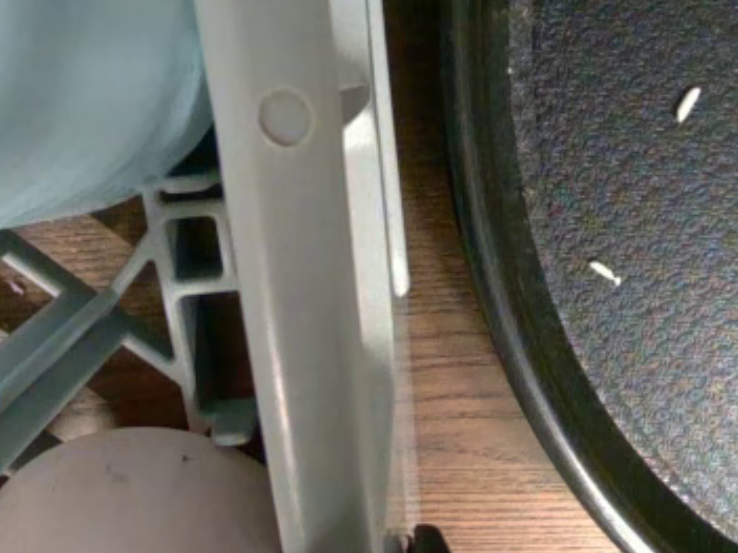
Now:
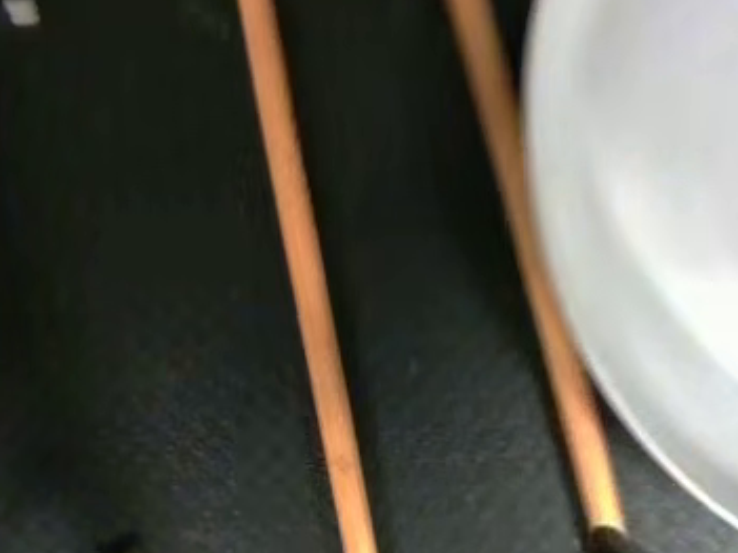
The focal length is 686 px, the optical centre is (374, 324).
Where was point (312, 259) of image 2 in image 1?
out of view
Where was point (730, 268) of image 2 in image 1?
out of view
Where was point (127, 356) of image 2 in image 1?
out of view
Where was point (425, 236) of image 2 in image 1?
out of view
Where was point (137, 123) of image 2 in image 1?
out of view
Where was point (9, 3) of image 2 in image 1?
out of view
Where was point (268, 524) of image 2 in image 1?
out of view
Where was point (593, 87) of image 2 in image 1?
out of view
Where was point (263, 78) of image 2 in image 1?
out of view
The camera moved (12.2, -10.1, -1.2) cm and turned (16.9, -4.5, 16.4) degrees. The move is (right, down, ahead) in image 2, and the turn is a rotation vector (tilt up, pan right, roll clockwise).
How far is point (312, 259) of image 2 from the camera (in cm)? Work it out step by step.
In image 1: out of view, so can't triangulate
Estimated depth: about 15.1 cm
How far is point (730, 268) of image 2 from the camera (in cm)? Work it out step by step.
In image 1: out of view, so can't triangulate
Estimated depth: about 14.9 cm
